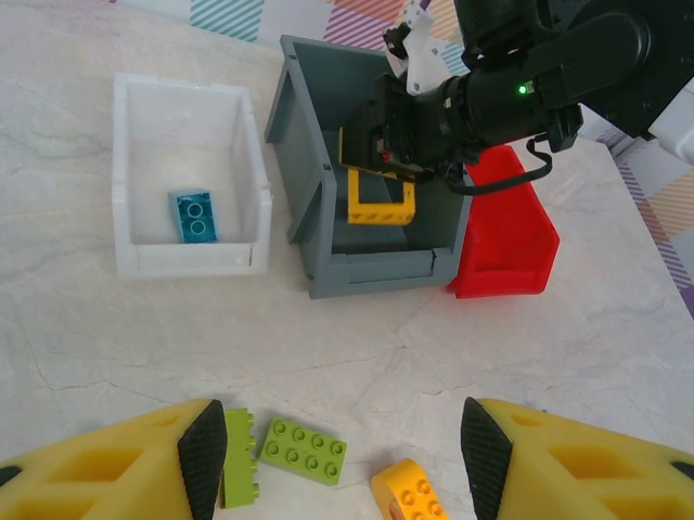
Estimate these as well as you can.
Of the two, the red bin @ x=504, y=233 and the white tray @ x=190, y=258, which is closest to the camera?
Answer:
the white tray
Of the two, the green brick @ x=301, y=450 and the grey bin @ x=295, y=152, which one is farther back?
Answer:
the grey bin
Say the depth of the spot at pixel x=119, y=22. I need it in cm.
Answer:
51.3 cm
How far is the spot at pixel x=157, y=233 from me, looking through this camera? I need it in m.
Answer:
0.391 m
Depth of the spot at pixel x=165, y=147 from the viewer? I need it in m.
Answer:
0.441 m
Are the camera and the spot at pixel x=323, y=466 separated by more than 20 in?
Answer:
no
